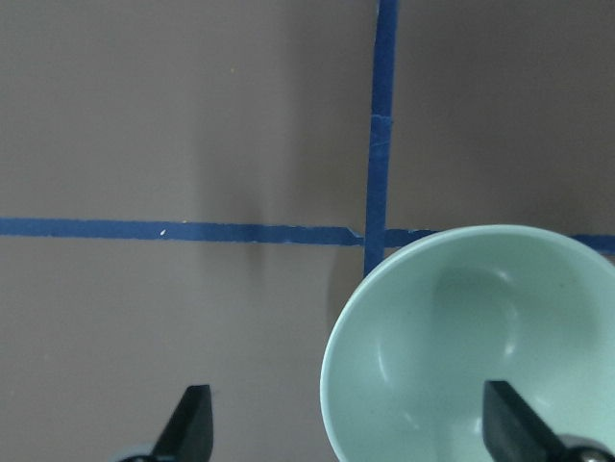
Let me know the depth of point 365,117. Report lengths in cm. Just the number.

21.2

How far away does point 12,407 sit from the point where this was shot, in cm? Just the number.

24.7

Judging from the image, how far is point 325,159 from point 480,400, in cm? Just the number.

14.3

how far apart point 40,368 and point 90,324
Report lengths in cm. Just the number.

4.0

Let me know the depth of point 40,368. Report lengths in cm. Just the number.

24.2

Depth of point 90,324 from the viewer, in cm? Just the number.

23.7

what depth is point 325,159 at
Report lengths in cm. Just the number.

21.7

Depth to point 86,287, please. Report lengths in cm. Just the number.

23.3

